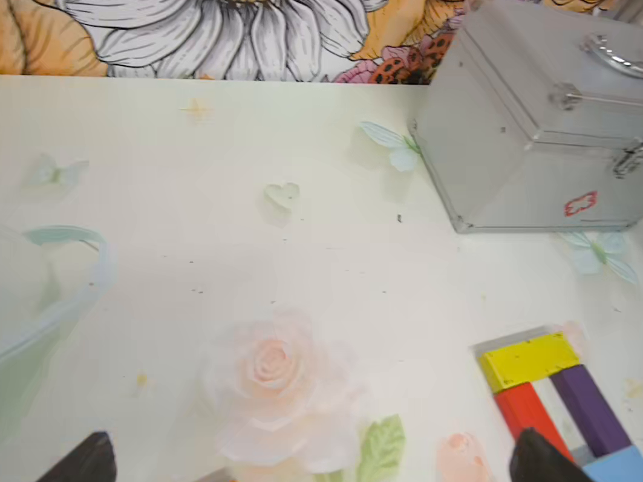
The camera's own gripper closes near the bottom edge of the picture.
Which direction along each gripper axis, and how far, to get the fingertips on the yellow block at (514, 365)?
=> In the end effector's own frame, reaching the yellow block at (514, 365) takes a move of 16.1 cm right, 15.8 cm down and 18.7 cm forward.
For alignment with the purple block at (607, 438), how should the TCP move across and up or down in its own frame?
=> Move the gripper 22.3 cm right and 19.1 cm down.
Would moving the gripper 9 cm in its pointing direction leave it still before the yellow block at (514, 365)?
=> Yes
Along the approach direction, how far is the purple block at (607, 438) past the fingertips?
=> 14.9 cm.
